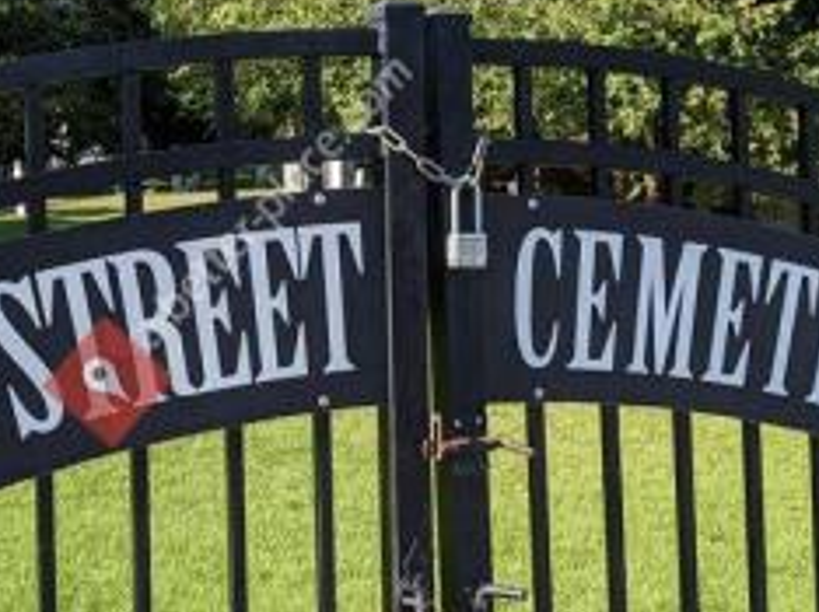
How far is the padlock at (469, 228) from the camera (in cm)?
232.2
